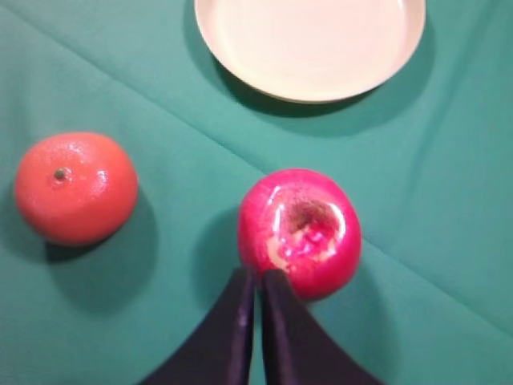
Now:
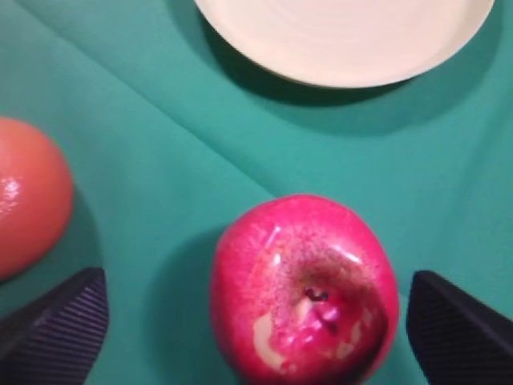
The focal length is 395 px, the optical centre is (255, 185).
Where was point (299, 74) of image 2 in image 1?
[288, 94]
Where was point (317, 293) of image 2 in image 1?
[306, 227]
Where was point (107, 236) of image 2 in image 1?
[158, 215]
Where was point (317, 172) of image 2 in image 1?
[306, 163]
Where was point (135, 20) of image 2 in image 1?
[168, 65]
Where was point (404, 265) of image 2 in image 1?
[373, 224]
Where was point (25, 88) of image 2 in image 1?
[93, 117]
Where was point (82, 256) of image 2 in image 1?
[141, 230]
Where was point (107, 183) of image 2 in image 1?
[155, 179]
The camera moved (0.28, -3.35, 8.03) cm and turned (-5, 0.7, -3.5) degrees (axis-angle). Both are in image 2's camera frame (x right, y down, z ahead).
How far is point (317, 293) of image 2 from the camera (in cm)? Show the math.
Match in image 1: (306, 227)
Lens distortion: small
With the camera's turn undone = (306, 227) rotated by (5, -0.7, 3.5) degrees = (299, 195)
Disparity in y = 195 - 293 = -98 px
Pixels from centre = 195 - 185 = 10 px
Depth = (focal length × move down - pixels from centre × move ahead) / disparity = (395 × (-3.35) - 10 × 8.03) / (-98) = (-1323.25 - 80.3) / (-98) = -1403.55 / (-98) = 14.3 cm
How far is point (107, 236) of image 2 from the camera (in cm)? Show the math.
Match in image 1: (158, 215)
Lens distortion: small
With the camera's turn undone = (158, 215) rotated by (5, -0.7, 3.5) degrees = (152, 174)
Disparity in y = 174 - 236 = -62 px
Pixels from centre = 174 - 185 = -11 px
Depth = (focal length × move down - pixels from centre × move ahead) / disparity = (395 × (-3.35) - (-11) × 8.03) / (-62) = (-1323.25 - (-88.33)) / (-62) = -1234.92 / (-62) = 19.9 cm
